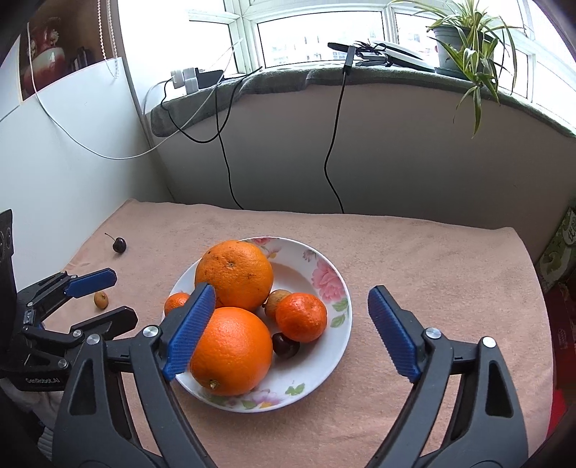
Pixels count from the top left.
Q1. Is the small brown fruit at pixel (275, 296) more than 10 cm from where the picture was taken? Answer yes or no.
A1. yes

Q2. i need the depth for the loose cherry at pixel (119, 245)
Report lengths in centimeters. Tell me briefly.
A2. The camera is 31.1 cm from the loose cherry at pixel (119, 245).

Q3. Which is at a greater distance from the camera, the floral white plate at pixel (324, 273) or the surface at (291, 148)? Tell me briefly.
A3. The surface at (291, 148) is further away.

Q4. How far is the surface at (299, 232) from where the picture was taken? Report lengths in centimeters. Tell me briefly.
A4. 29.0 cm from the camera.

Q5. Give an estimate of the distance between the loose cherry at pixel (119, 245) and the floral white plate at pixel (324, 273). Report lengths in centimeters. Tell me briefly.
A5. roughly 35.5 cm

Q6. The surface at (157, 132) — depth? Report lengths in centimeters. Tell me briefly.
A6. 45.7 cm, roughly.

